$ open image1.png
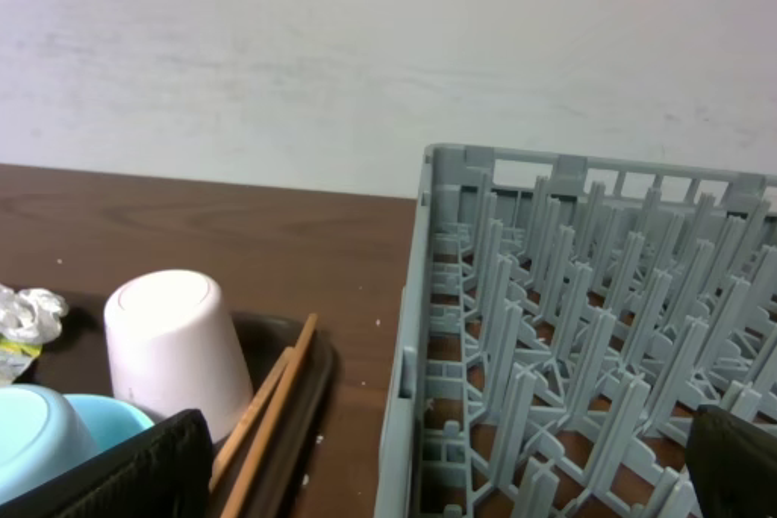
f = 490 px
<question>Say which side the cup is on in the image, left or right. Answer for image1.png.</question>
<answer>Left</answer>
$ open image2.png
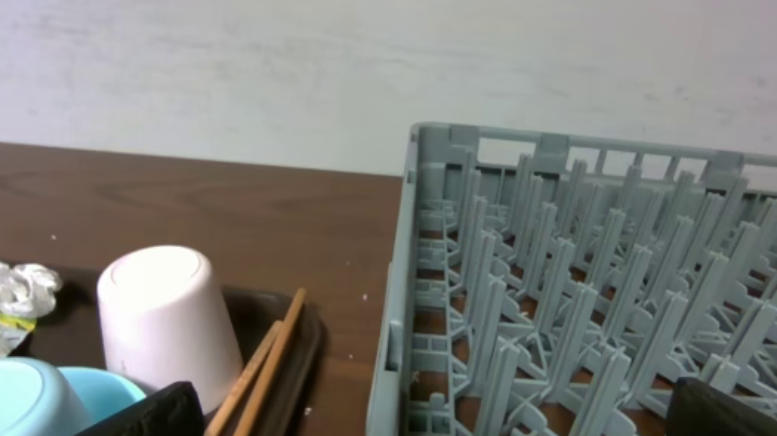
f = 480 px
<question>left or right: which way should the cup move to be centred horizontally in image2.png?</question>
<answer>Right</answer>
